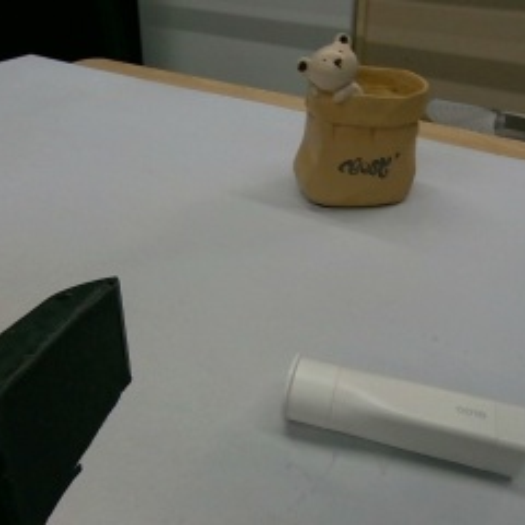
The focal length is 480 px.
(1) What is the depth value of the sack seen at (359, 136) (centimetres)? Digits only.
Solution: 28.9
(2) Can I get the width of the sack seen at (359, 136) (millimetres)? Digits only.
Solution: 71
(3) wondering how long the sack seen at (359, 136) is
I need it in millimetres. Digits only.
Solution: 100
